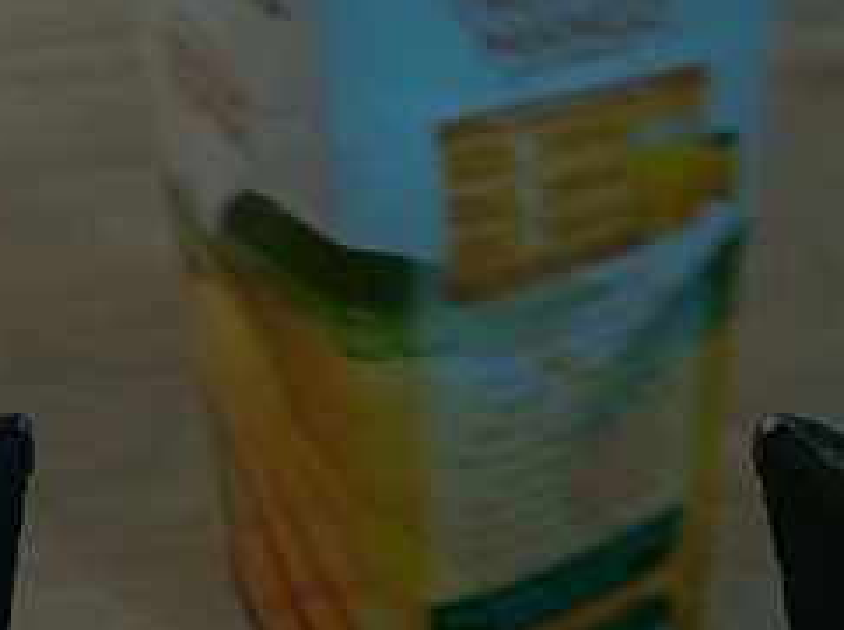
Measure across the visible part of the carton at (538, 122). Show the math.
True span ≈ 9.3 cm
Opposite edges: (152, 122), (761, 122)
Span in pixels = 761 − 152 = 609 px
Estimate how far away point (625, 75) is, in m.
0.18
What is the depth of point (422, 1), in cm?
16.8
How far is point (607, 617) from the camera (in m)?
0.24
